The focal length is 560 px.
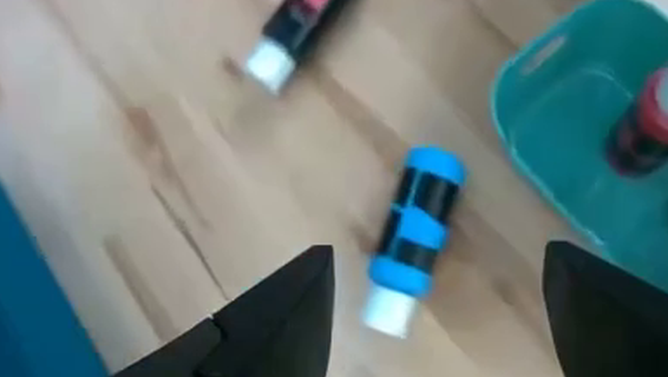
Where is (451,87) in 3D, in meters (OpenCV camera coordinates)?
(0.073, -0.062, 0.342)

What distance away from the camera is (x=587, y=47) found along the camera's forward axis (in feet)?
1.003

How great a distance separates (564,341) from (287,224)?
0.841 ft

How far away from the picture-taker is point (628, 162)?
0.933 ft

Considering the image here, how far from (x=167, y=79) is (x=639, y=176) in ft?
0.977

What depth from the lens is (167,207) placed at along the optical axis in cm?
35.9

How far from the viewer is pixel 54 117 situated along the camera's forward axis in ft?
1.285

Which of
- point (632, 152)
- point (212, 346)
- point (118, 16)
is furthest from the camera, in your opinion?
point (118, 16)

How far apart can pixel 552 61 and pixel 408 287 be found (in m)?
0.148

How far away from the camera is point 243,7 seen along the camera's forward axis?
385 millimetres

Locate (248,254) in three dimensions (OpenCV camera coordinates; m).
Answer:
(-0.049, 0.039, 0.341)

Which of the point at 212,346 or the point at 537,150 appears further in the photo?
the point at 537,150

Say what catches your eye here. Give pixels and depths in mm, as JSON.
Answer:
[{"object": "blue bottle", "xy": [412, 240], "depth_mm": 290}]

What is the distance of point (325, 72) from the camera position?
361 millimetres

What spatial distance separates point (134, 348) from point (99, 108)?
0.156 metres

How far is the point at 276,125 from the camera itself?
1.177 ft

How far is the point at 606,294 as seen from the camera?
0.259ft
